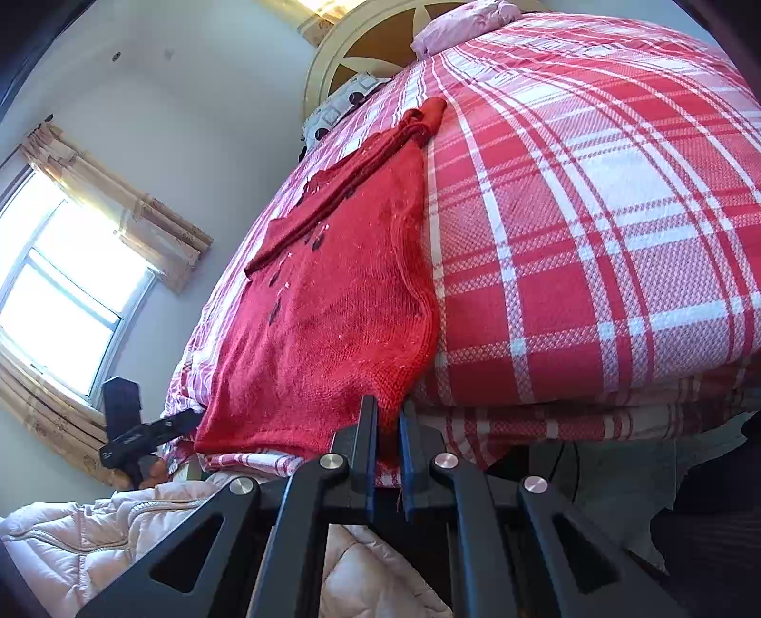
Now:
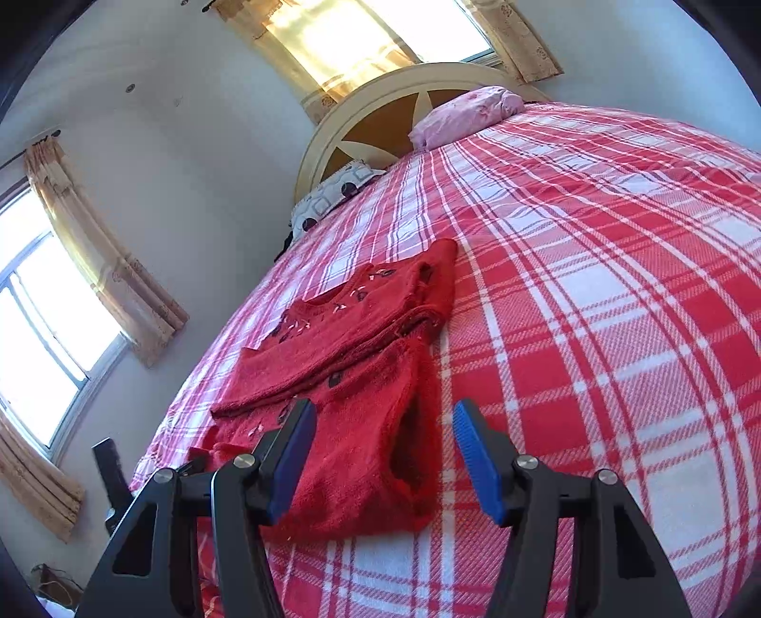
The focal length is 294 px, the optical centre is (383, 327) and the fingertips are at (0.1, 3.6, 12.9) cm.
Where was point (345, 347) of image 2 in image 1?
[357, 168]
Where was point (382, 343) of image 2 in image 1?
[386, 156]
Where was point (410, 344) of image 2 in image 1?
[406, 150]
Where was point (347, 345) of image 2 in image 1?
[359, 166]
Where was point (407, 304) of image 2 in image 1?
[402, 126]
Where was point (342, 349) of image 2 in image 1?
[355, 170]
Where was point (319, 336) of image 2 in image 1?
[337, 180]
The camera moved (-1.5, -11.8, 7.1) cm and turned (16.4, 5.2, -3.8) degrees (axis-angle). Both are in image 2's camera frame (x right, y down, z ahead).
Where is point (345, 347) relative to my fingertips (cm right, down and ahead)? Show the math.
Match in image 1: (357, 168)
Lens distortion: too large to triangulate
Depth by eye: about 28.3 cm
Right of the camera = (x - centre x) * depth / focal length = (345 - 383) * 28.3 / 294 = -3.7 cm
Down from the camera = (y - centre y) * depth / focal length = (347 - 327) * 28.3 / 294 = 1.9 cm
From the fingertips = (right, down, depth) - fingertips = (-3.7, 1.9, 28.3) - (0.1, 3.6, 12.9) = (-3.8, -1.7, 15.4) cm
Would closing now pinch that exact spot? no
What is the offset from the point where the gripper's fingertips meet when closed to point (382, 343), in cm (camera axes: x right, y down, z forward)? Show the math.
Match in image 1: (386, 156)
Lens distortion: too large to triangulate
Depth by eye: about 26.4 cm
Right of the camera = (x - centre x) * depth / focal length = (382 - 383) * 26.4 / 294 = -0.1 cm
Down from the camera = (y - centre y) * depth / focal length = (343 - 327) * 26.4 / 294 = 1.4 cm
From the fingertips = (right, down, depth) - fingertips = (-0.1, 1.4, 26.4) - (0.1, 3.6, 12.9) = (-0.2, -2.2, 13.5) cm
Would closing now pinch that exact spot? no
